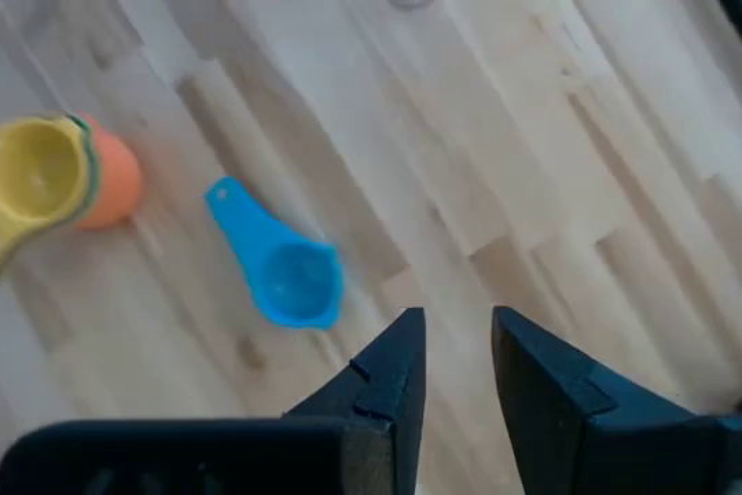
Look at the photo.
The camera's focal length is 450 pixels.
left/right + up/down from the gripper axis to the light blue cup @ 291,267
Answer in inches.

left 4.4 inches and down 3.1 inches

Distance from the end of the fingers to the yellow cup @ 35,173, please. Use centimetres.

~37.6 centimetres

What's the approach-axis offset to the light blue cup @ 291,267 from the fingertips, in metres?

~0.223 metres

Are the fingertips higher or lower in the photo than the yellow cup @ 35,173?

lower

